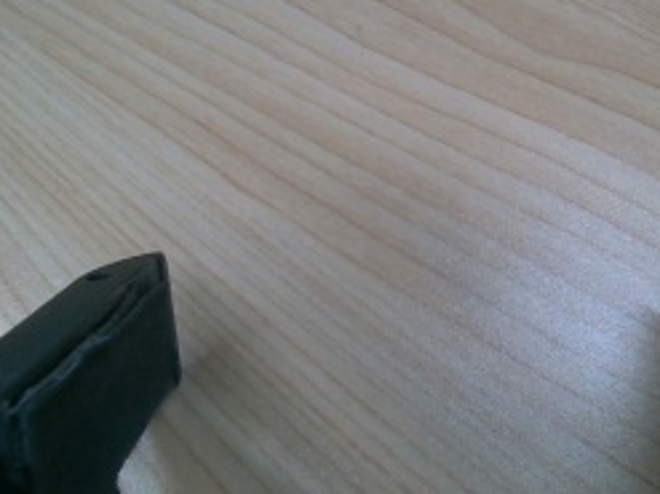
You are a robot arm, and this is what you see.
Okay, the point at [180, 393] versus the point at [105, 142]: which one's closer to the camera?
The point at [180, 393]

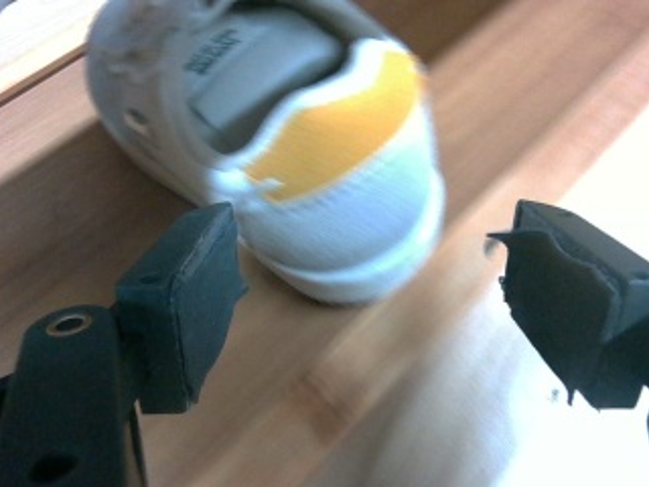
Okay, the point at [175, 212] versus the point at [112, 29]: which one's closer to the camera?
The point at [112, 29]

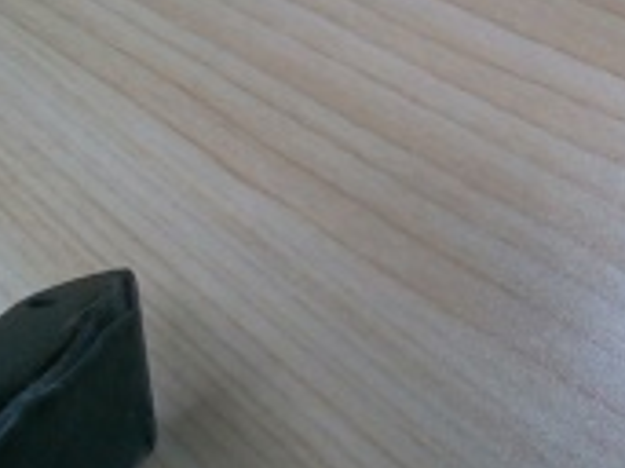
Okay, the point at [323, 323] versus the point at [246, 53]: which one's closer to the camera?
The point at [323, 323]

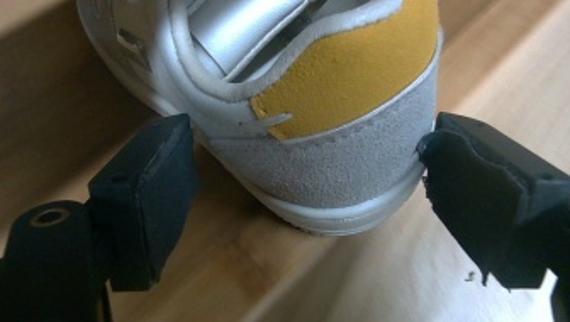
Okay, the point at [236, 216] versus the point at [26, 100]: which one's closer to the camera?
The point at [236, 216]

